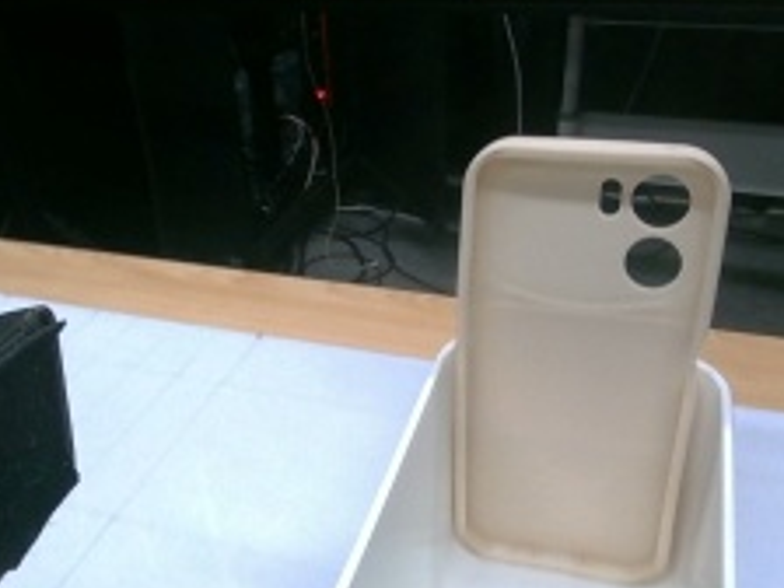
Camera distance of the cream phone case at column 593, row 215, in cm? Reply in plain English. Measured from the camera, the cream phone case at column 593, row 215 is 24.9 cm away.
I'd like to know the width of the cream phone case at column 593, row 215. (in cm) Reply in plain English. To grasp the cream phone case at column 593, row 215, the gripper must open about 8.1 cm.
